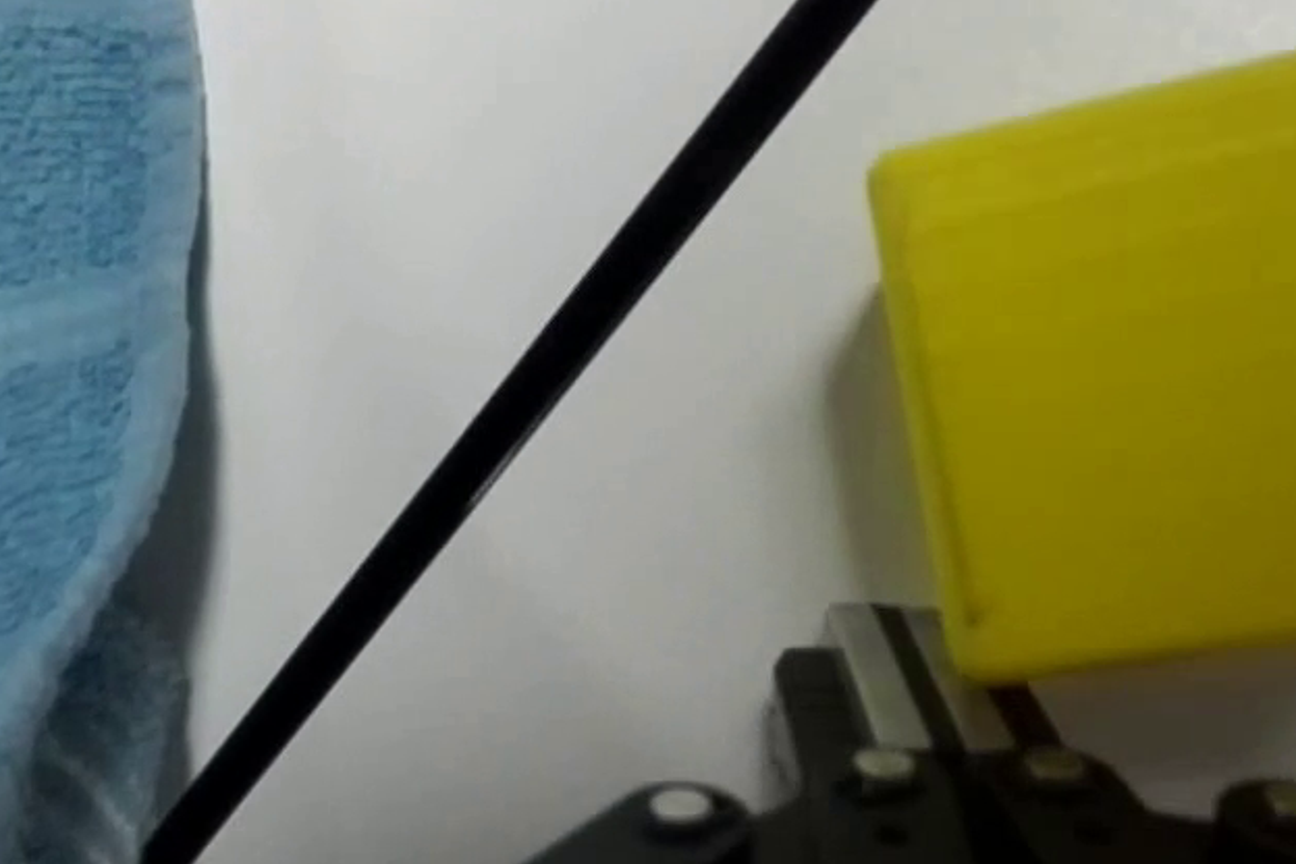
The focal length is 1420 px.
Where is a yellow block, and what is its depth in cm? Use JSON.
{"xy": [1230, 368], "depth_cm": 12.2}
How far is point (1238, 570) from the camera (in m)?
0.12
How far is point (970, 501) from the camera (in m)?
0.13
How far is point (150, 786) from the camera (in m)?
0.19
